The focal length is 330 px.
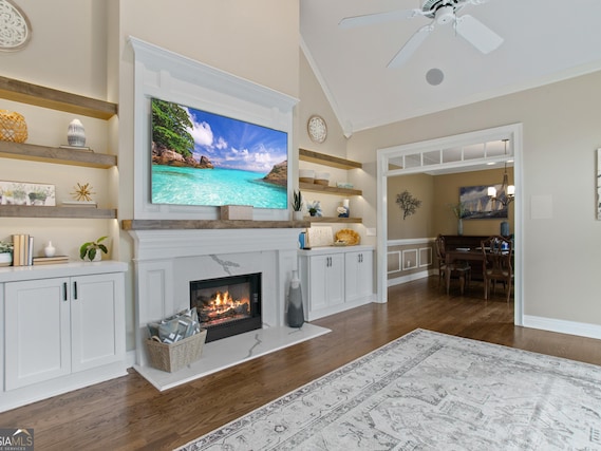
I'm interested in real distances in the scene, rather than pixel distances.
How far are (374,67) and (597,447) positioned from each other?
4.64m

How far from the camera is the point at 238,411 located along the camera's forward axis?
223 centimetres

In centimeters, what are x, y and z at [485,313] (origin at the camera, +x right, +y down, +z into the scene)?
(262, 124, 467)

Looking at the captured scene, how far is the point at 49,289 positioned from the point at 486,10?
495 centimetres

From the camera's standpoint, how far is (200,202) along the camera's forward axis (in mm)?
3328

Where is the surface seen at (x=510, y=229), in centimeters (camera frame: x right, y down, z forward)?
(488, 10, 763)

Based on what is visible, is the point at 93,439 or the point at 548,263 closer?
the point at 93,439

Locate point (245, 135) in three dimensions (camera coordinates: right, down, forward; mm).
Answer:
(-610, -1000, 3701)

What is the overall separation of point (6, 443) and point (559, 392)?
3.68 metres

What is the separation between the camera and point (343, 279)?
4.89 metres

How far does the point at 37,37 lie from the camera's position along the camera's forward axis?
9.20 feet

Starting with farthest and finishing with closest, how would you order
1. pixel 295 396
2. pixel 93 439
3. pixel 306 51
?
pixel 306 51, pixel 295 396, pixel 93 439

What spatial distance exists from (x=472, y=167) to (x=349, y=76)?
4356 mm

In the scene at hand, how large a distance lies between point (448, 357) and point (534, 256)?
192 centimetres

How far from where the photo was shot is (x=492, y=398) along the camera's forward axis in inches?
92.1

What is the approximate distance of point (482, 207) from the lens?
26.1 feet

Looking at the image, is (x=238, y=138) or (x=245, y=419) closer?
(x=245, y=419)

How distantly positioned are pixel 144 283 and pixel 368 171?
12.9ft

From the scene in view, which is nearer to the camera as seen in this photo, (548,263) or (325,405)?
(325,405)

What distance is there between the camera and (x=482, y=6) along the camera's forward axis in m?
3.61

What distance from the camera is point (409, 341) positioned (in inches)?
138

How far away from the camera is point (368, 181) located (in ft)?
18.3

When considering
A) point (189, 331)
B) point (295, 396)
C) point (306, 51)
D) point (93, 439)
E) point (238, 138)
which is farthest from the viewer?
point (306, 51)
